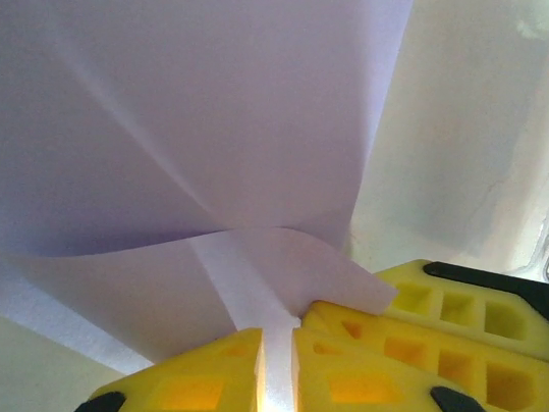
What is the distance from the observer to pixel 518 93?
0.199 m

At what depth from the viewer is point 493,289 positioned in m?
0.117

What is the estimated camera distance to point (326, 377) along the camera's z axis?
68 millimetres

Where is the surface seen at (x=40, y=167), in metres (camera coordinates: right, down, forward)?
(-0.036, -0.006, 0.061)

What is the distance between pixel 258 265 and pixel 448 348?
0.053 m

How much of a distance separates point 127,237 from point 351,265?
60 mm

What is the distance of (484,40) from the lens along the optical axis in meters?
0.153

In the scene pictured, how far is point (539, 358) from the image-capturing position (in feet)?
0.327

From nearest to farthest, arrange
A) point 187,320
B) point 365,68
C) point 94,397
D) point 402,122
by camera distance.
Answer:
point 94,397, point 187,320, point 365,68, point 402,122

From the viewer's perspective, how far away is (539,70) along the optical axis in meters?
0.208

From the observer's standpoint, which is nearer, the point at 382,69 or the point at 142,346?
the point at 142,346

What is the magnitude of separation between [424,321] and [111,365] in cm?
7.9

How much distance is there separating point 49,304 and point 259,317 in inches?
2.05

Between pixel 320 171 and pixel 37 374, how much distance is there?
0.078 metres

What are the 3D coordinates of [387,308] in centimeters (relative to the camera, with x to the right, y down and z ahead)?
(3.2, 2.9, 11.3)

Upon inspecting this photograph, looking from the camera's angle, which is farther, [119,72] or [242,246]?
[242,246]

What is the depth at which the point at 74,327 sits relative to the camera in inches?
2.89

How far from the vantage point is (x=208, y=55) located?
0.075 metres

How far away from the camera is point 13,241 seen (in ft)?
0.204

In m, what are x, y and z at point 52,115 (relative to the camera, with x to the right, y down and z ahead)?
(-0.034, -0.014, 0.060)

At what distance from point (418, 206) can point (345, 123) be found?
66 millimetres

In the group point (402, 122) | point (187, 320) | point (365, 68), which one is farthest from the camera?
point (402, 122)

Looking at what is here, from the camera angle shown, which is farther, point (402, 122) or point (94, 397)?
point (402, 122)
